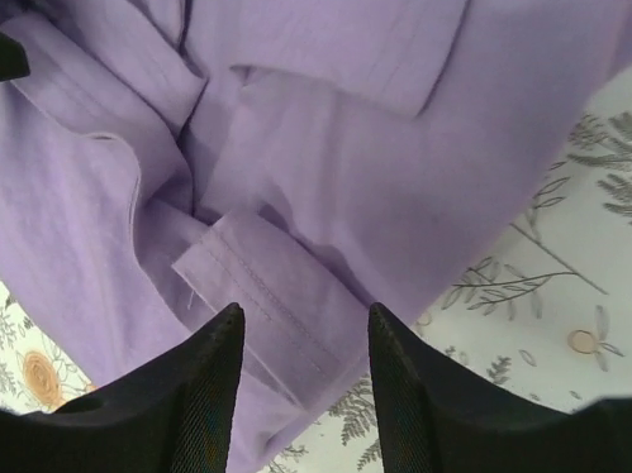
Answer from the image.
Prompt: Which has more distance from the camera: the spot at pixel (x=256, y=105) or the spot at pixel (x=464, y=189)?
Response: The spot at pixel (x=256, y=105)

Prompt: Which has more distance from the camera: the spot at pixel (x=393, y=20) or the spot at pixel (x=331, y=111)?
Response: The spot at pixel (x=331, y=111)

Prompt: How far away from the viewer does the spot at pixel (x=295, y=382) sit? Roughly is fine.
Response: 173 mm

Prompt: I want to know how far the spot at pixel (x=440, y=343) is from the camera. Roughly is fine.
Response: 191 mm

